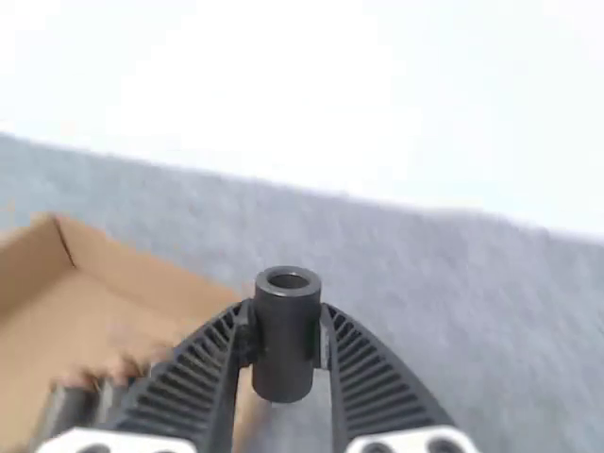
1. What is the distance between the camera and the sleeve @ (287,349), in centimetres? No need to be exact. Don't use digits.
Twelve centimetres.
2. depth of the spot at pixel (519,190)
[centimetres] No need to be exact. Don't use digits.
Thirty-two centimetres.
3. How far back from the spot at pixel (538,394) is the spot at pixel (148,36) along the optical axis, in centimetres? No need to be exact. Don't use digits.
Six centimetres.
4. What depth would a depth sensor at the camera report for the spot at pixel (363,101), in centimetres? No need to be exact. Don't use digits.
Thirty centimetres.
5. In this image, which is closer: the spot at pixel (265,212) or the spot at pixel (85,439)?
The spot at pixel (85,439).
